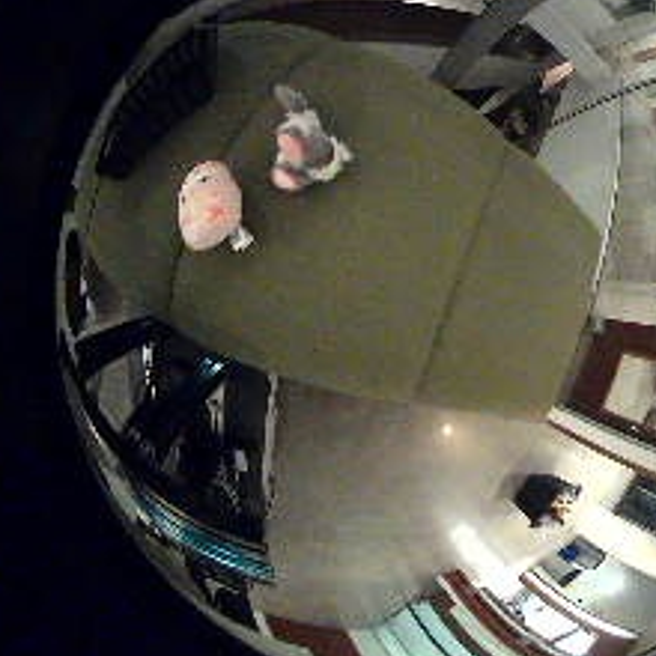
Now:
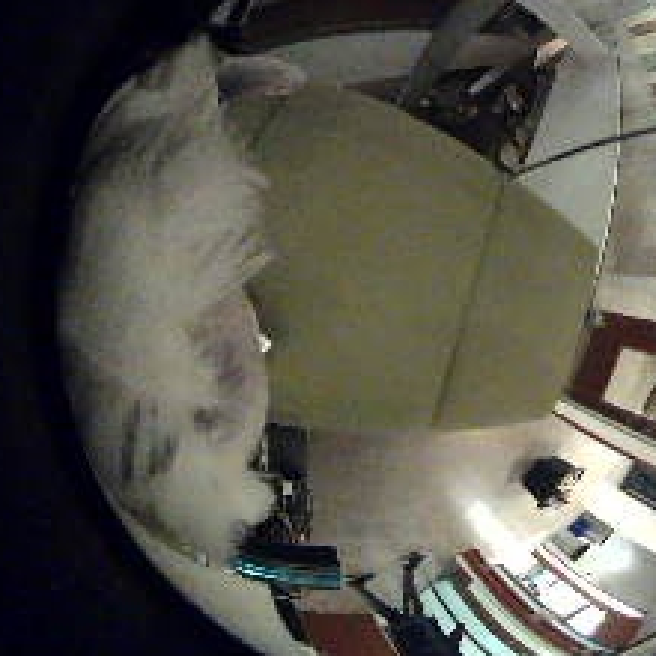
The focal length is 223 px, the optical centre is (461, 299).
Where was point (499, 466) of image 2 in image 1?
[489, 480]
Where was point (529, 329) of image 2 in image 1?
[531, 298]
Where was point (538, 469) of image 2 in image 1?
[531, 486]
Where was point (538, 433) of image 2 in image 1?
[532, 447]
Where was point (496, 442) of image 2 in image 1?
[487, 451]
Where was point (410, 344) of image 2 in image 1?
[401, 283]
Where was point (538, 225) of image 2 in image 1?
[540, 193]
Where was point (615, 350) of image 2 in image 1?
[616, 354]
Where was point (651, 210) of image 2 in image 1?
[650, 225]
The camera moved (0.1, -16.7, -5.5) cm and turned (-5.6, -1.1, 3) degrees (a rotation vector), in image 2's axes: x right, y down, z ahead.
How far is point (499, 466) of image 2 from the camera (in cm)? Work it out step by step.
Same point in image 1: (489, 480)
Lens distortion: too large to triangulate
Depth ≈ 140.7 cm
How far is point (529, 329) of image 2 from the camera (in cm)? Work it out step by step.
Same point in image 1: (531, 298)
Lens distortion: small
Without the rotation = (531, 298) rotated by (5.6, 1.1, -3) degrees = (535, 272)
Shift in y = 272 − 329 = -57 px
Pixels from centre = 272 − 299 = -27 px
Depth = (focal length × move down − pixels from centre × move ahead) ÷ shift = (223 × (-16.7) − (-27) × (-5.5)) ÷ (-57) = (-3724.1 − 148.5) ÷ (-57) = -3872.6 ÷ (-57) = 67.9 cm
